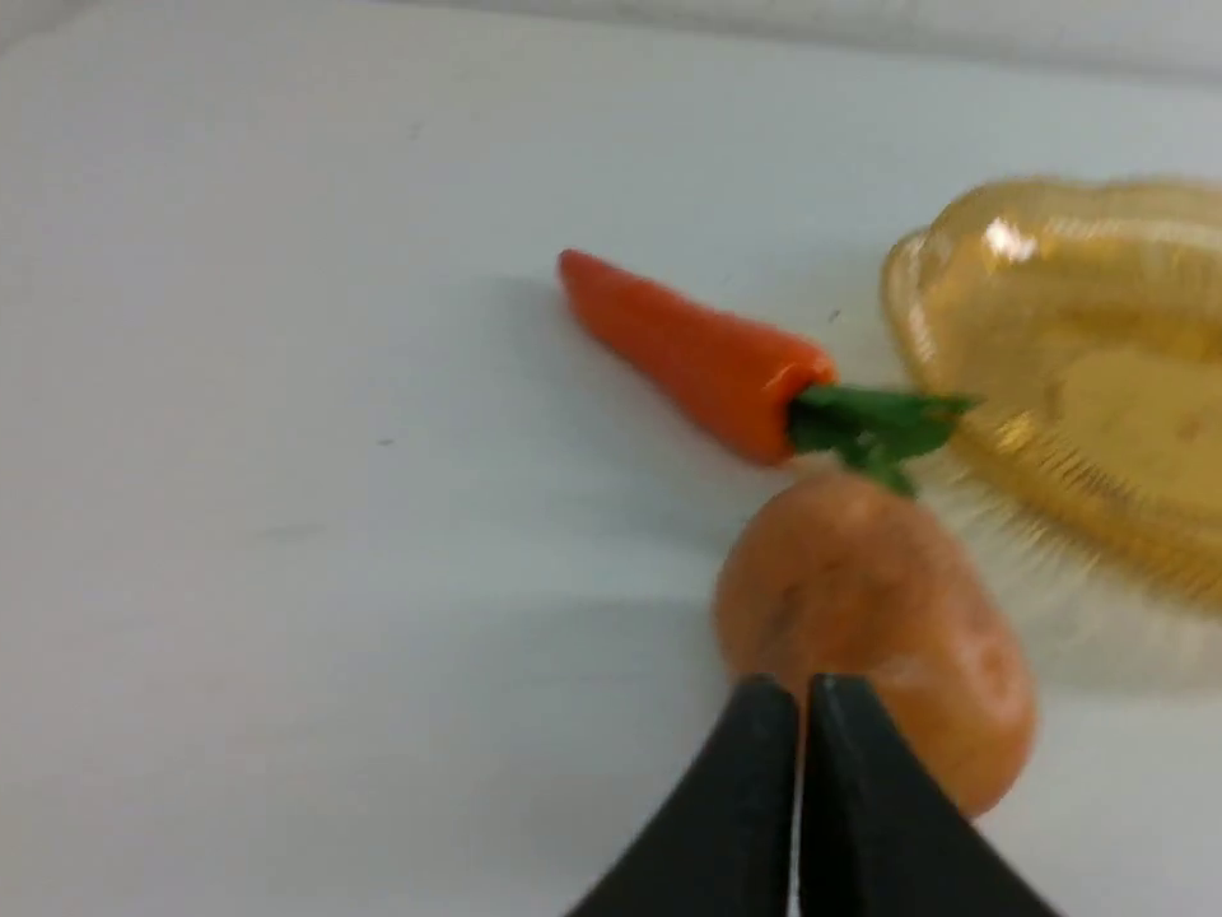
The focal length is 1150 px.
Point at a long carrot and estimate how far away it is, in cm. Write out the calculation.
Location: (750, 377)
Edges: (723, 443), (768, 325)
Span in the image = √((768 − 723)² + (443 − 325)²) = 126 px
Actual span ≈ 4.0 cm
Depth = focal length × actual span ÷ span in the image = 1150 × 4.0 ÷ 126 = 36.5 cm
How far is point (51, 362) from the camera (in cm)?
38.2
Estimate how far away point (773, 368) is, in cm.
35.3
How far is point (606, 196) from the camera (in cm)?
50.9
